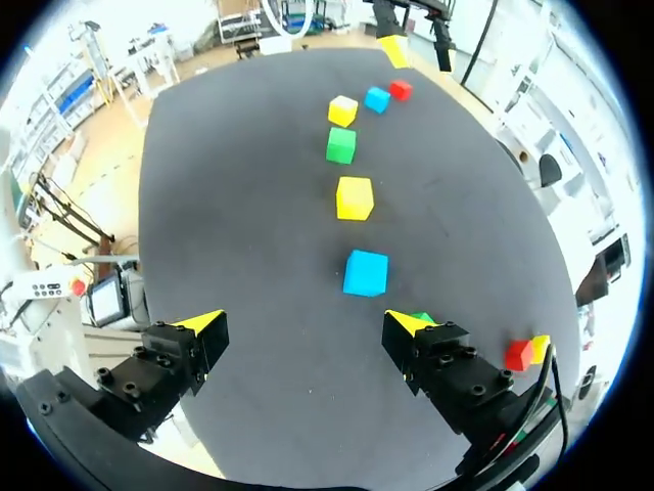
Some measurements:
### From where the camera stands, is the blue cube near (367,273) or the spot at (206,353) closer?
spot at (206,353)

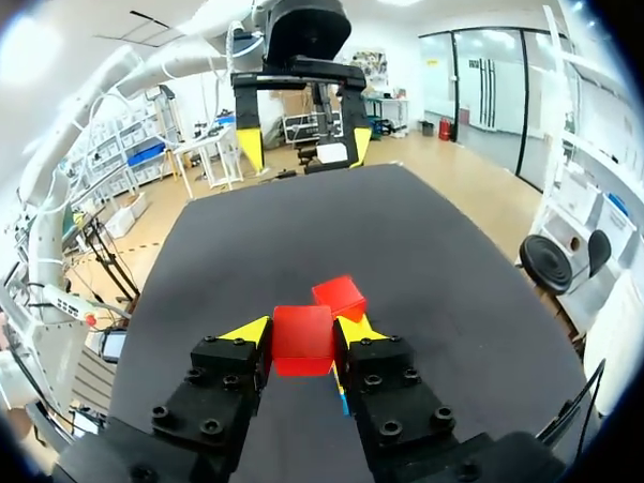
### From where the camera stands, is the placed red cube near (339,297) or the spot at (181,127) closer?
placed red cube near (339,297)

